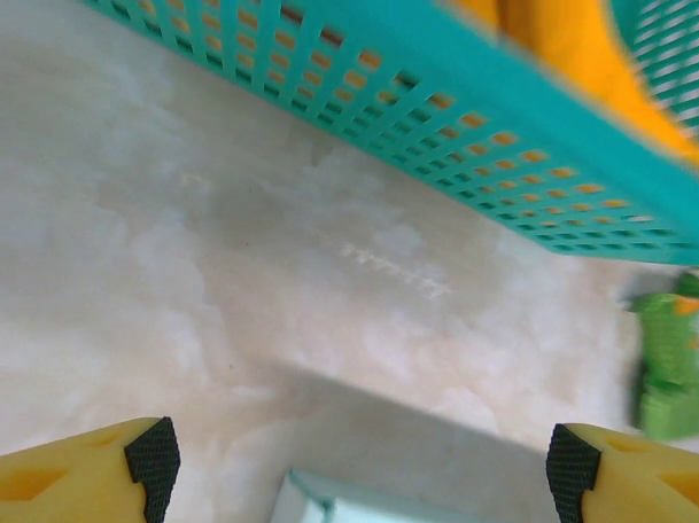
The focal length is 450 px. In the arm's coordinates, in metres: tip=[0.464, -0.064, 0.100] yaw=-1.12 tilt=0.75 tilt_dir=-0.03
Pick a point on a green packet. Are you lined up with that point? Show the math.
Green packet: pixel (680, 320)
Where the gripper would land, going straight down: (277, 411)
Offset right in the picture ≈ 0.191 m
Offset up in the picture ≈ 0.040 m
Picture right, in the arm's axes = (cos(yaw), sin(yaw)) = (cos(-1.12), sin(-1.12)) = (0.436, -0.900)
Picture up, in the arm's axes = (-sin(yaw), cos(yaw)) = (0.900, 0.436)
Move = offset right × picture right + offset up × picture up = 0.191 × (0.436, -0.900) + 0.040 × (0.900, 0.436) = (0.119, -0.154) m
Target = tip + move = (0.464, -0.064) + (0.119, -0.154) = (0.583, -0.218) m
Length of the move = √(0.119² + (-0.154)²) = 0.195 m
Lined up (within 0.02 m)? 0.195 ≥ 0.02, so no
